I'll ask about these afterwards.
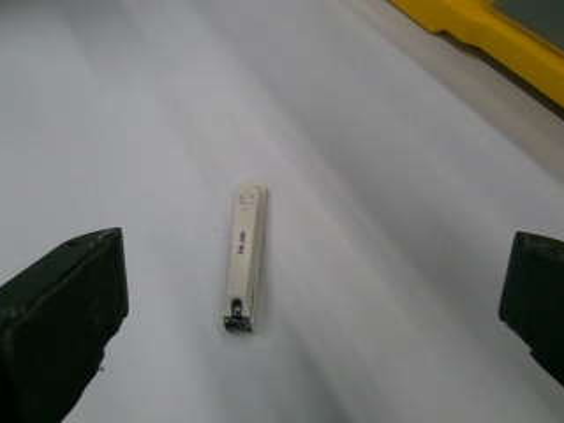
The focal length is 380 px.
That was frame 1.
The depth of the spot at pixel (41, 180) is 20.2 cm.
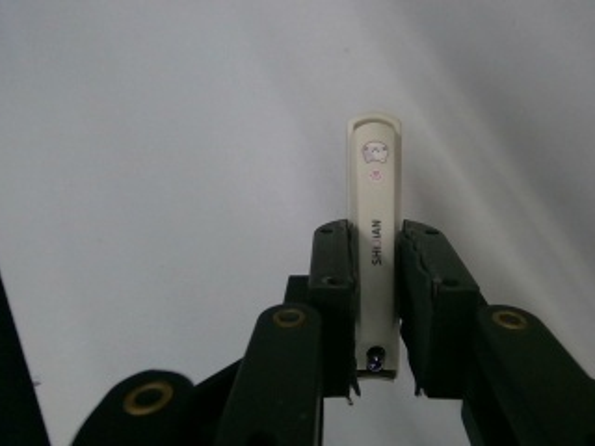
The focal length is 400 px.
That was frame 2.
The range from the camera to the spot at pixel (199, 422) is 6.1 cm.
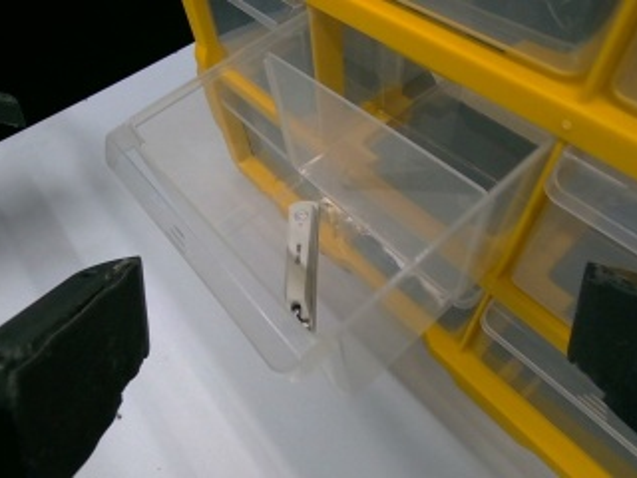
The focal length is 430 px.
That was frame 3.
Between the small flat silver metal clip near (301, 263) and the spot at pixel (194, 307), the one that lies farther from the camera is the spot at pixel (194, 307).
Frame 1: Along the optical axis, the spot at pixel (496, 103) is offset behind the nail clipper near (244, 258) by 5.4 cm.
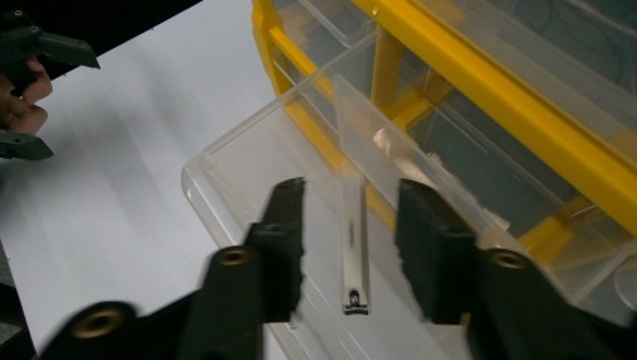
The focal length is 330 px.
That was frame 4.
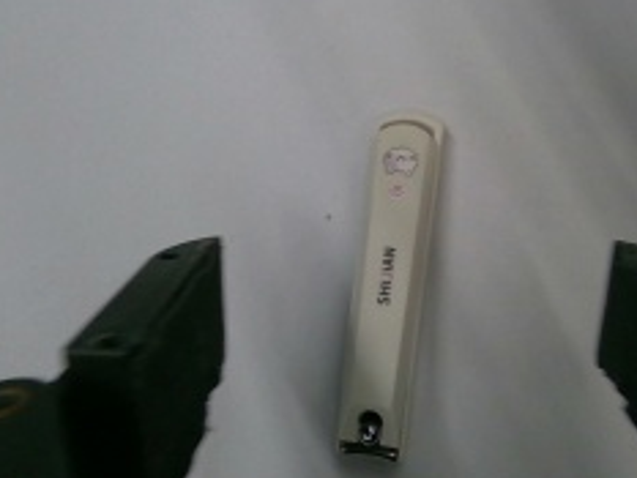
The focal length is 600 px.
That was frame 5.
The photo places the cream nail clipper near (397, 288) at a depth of 11.2 cm.
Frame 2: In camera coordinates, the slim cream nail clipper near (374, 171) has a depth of 8.8 cm.
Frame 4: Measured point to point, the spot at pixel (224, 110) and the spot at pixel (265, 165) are 9.1 cm apart.
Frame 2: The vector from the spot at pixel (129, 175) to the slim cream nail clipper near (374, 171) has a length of 12.4 cm.
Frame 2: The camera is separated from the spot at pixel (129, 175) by 17.6 cm.
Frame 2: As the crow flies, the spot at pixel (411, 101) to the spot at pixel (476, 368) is 11.1 cm.
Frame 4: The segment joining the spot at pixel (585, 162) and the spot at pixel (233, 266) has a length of 10.0 cm.
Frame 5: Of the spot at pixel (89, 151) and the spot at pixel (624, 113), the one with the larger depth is the spot at pixel (89, 151).
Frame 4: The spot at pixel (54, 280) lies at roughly 31.6 cm from the camera.
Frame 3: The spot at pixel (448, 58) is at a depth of 14.0 cm.
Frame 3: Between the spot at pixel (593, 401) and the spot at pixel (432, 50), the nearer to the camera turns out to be the spot at pixel (432, 50).
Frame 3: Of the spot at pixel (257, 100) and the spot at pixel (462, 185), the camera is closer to the spot at pixel (462, 185).
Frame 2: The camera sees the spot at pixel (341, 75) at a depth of 16.2 cm.
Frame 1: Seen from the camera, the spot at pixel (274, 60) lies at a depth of 24.1 cm.
